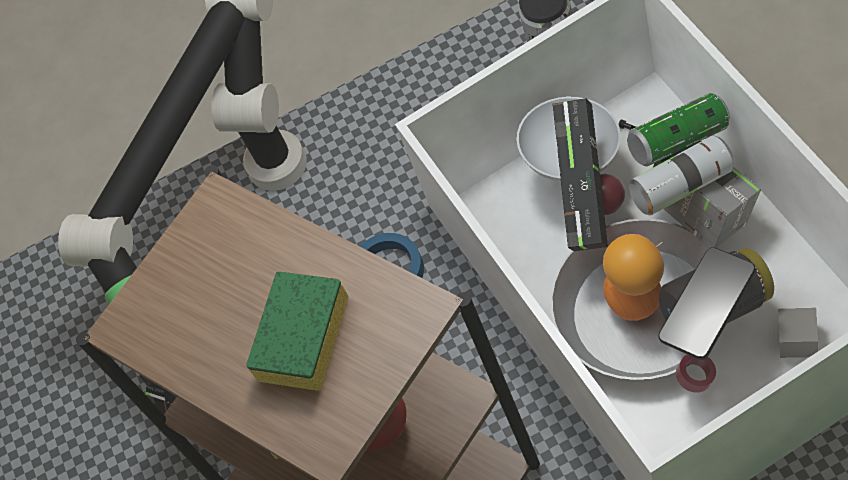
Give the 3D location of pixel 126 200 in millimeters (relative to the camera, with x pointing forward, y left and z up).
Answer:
(2078, 400, 53)

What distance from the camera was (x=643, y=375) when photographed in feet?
6.623

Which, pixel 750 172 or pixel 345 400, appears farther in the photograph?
pixel 750 172

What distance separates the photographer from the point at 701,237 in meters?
2.067

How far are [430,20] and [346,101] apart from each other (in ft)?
3.072

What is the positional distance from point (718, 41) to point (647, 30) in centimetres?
94.3

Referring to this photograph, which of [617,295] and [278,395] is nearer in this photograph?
[278,395]

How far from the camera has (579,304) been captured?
2.115 m

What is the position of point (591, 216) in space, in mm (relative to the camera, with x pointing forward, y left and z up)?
(2024, -219, 31)

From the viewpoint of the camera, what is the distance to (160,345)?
1.668 metres

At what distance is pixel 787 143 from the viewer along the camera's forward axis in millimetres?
1939

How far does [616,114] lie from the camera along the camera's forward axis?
2.256 metres

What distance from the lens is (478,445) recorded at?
6.697 feet

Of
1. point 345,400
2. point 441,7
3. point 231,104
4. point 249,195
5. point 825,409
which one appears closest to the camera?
point 345,400

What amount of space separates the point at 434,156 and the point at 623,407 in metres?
0.433

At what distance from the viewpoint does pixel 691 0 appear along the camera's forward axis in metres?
3.149

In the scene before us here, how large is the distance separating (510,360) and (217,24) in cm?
61.3
